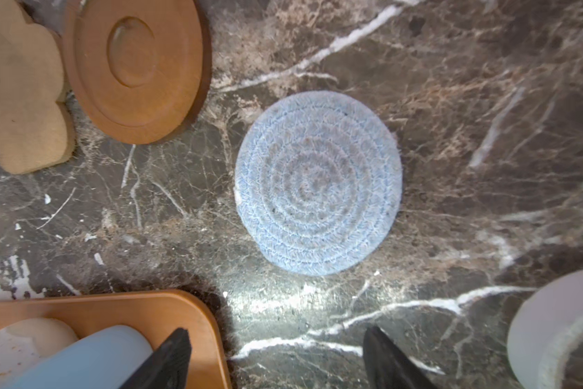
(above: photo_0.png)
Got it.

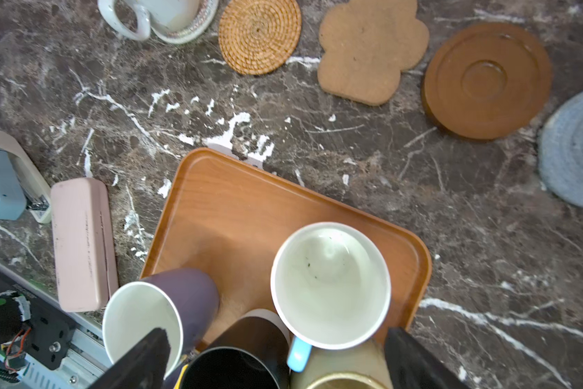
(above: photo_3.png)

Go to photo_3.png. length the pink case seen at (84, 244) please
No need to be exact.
16 cm
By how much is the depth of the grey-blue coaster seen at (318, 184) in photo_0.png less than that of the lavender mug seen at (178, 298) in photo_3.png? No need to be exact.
7 cm
